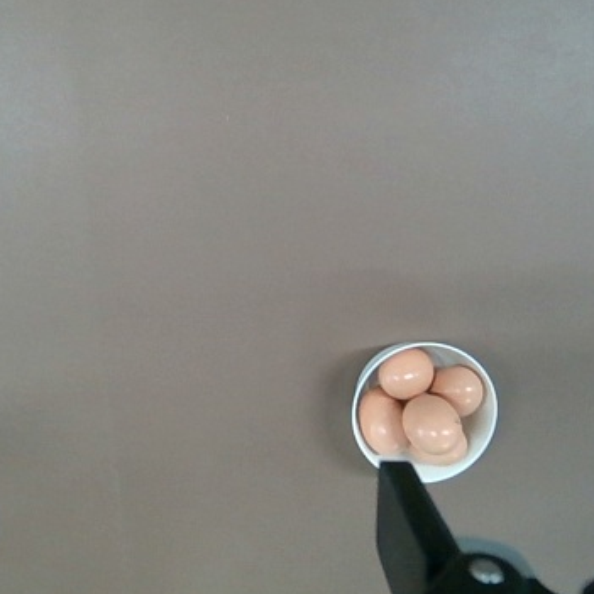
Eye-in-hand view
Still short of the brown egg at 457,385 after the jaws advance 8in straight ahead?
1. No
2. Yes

2

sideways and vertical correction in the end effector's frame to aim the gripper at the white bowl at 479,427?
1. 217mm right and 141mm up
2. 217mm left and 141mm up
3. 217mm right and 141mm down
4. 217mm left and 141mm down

3

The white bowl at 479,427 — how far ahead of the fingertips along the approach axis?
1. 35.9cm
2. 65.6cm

1

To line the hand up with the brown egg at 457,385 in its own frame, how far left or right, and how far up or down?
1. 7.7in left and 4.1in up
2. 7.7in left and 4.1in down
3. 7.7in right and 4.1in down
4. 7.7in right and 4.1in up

3

